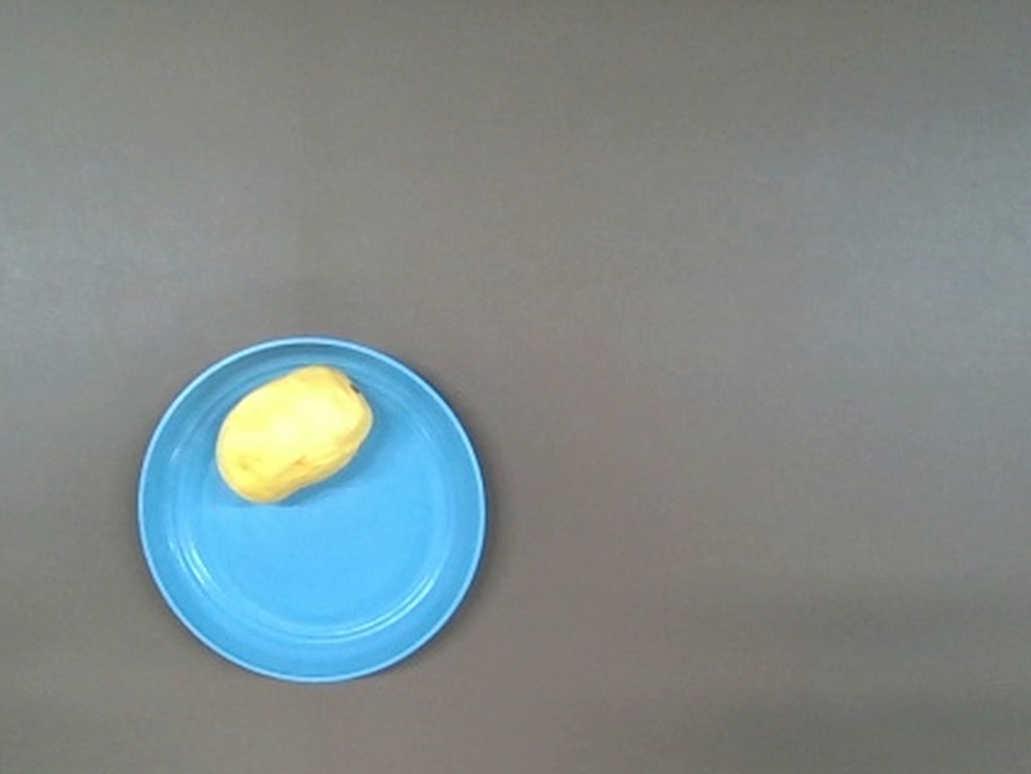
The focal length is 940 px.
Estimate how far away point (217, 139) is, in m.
0.532
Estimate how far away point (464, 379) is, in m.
0.547
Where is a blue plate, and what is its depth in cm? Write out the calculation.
Location: (323, 585)
Edges: (139, 509), (483, 509)
Span in pixels = 483 - 139 = 344 px
Physical span ≈ 20.0 cm
Depth = focal length · physical span / span in pixels = 940 · 20.0 / 344 = 54.7 cm
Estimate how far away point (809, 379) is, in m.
0.542
